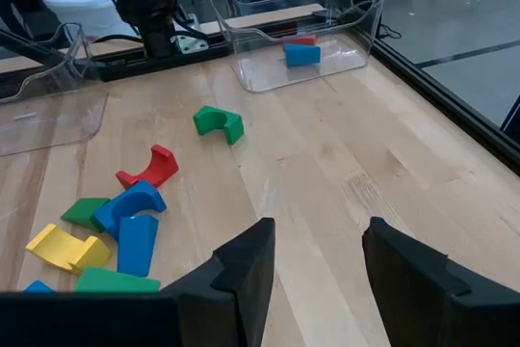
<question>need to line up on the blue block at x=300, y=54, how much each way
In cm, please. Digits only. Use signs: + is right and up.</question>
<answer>-0.1, 6.0</answer>
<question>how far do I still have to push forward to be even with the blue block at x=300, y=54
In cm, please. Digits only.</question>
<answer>42.0</answer>
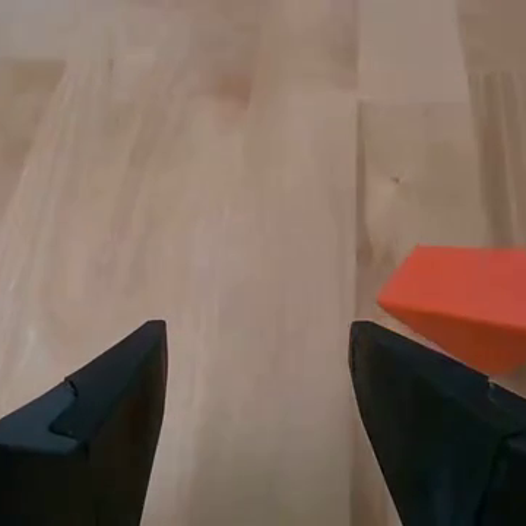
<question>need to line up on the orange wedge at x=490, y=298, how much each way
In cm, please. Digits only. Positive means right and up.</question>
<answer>6.8, 0.2</answer>
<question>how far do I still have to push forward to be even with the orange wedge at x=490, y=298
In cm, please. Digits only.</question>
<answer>2.5</answer>
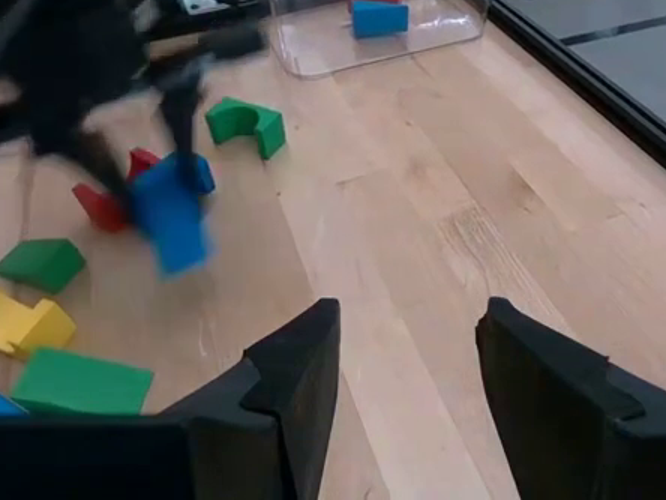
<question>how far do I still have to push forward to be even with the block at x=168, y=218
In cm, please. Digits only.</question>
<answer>17.5</answer>
